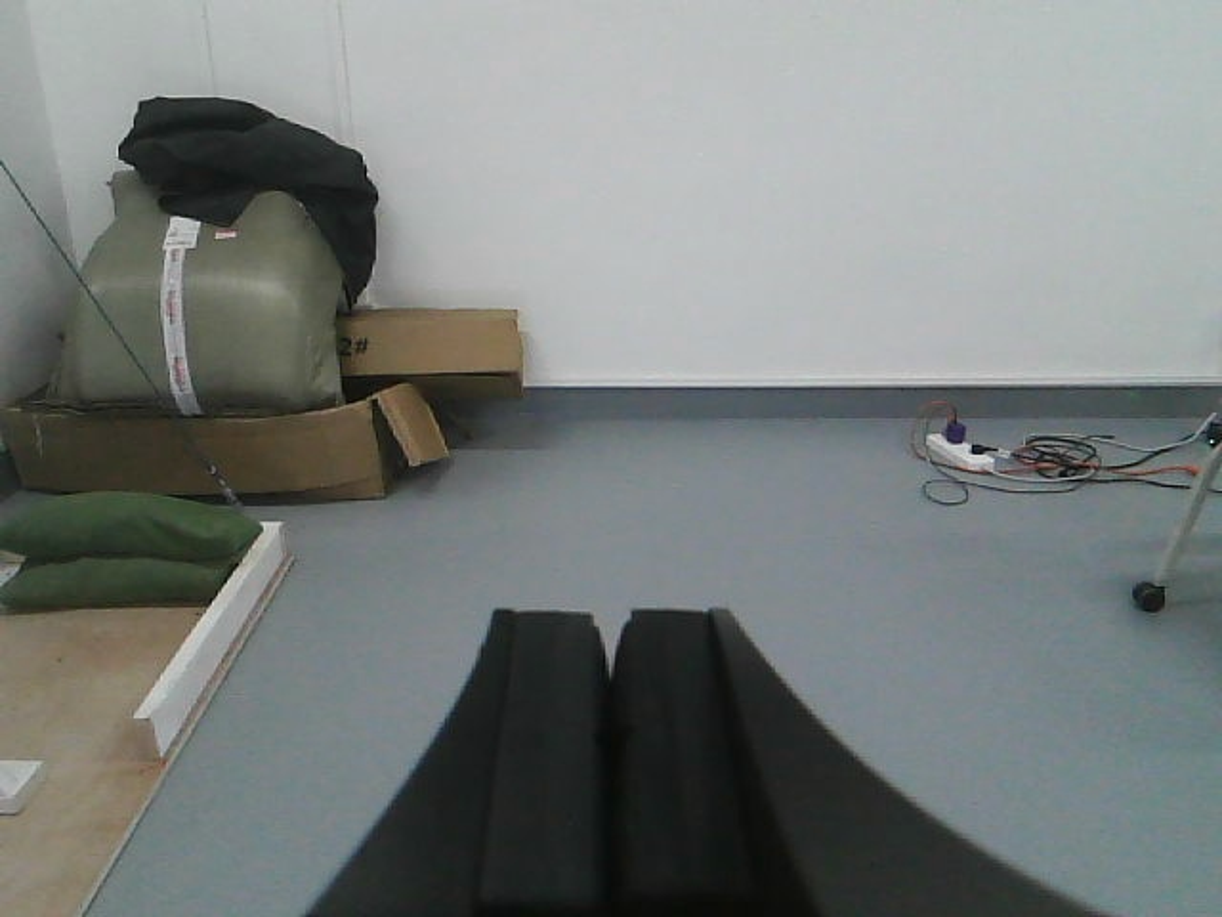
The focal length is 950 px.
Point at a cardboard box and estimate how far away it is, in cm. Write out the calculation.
Location: (451, 352)
Edge pixels: (429, 310), (429, 396)
Apparent size = 396 - 310 = 86 px
Actual size ≈ 23.4 cm
Depth = focal length * actual size / apparent size = 950 * 23.4 / 86 = 258.5 cm
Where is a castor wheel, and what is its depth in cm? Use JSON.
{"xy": [1152, 597], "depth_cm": 184.2}
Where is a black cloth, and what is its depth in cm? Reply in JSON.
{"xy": [210, 151], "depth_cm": 225.6}
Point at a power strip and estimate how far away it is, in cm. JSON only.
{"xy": [948, 453], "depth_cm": 253.6}
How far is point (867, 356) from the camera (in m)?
2.769
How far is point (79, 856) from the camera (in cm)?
125.4
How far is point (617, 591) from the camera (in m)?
1.909
